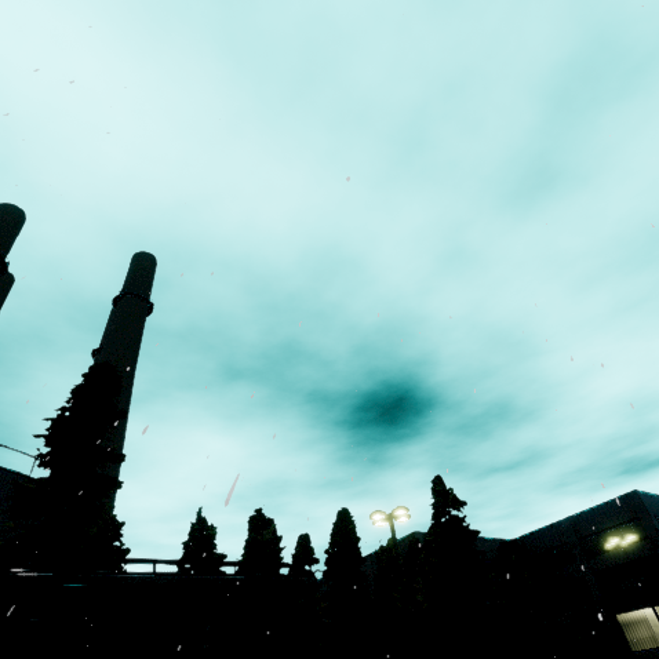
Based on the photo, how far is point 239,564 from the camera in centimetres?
1138

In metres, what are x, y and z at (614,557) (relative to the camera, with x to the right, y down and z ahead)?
(28.98, 23.02, 43.73)

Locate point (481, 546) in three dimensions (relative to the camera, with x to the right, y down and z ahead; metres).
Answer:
(17.70, 24.86, 50.17)

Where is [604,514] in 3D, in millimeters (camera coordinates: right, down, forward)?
(29176, 19479, 45580)

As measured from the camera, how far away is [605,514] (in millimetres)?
45453

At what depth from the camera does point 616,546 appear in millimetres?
43804

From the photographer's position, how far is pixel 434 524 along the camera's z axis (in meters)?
31.8

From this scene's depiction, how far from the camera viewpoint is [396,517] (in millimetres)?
24428

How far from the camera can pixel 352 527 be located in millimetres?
38965

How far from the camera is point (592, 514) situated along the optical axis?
153 feet

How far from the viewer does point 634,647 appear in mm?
33964

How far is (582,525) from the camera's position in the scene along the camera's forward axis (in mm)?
47111
